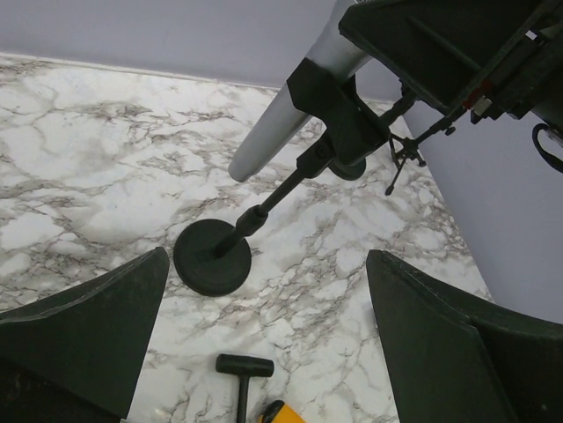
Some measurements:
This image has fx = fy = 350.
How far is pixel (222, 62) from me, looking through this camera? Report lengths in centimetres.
61.0cm

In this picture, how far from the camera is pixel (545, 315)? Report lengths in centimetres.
74.6cm

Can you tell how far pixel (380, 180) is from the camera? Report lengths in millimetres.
758mm

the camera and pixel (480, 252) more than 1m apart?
nope

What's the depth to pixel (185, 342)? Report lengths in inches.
16.5in

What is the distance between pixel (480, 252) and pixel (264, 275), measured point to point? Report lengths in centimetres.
59.8cm

